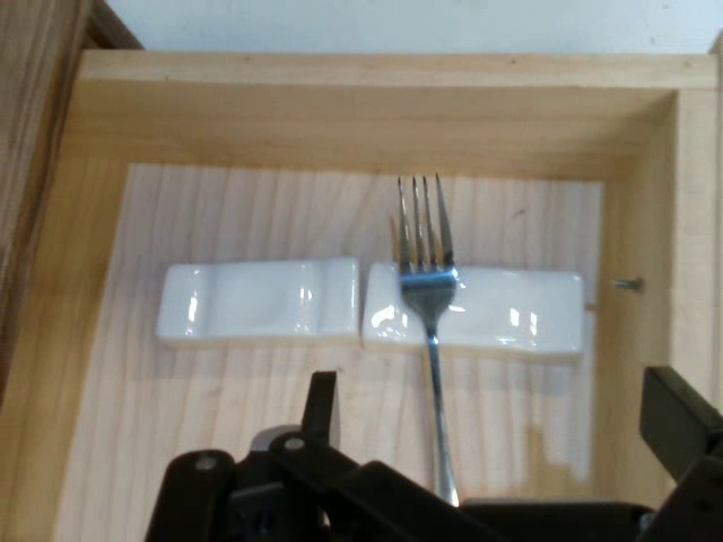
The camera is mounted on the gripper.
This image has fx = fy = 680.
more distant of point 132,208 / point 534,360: Point 132,208.
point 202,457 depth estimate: 12 cm.
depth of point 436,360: 32 cm.
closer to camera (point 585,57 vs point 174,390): Point 585,57.
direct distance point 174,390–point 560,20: 30 cm.
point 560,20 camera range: 39 cm.
